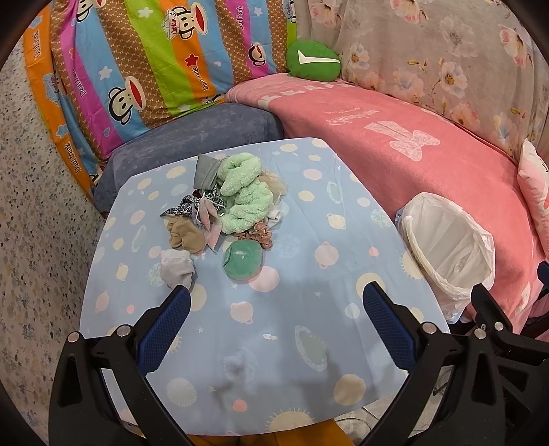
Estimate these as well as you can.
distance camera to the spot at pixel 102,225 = 65.3 centimeters
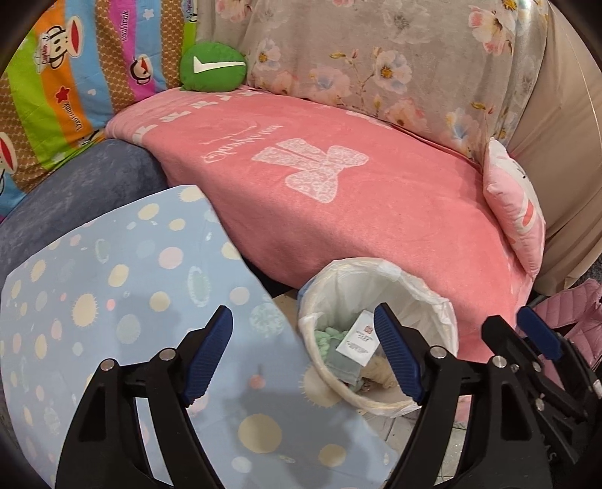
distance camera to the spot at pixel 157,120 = 62.5 centimeters
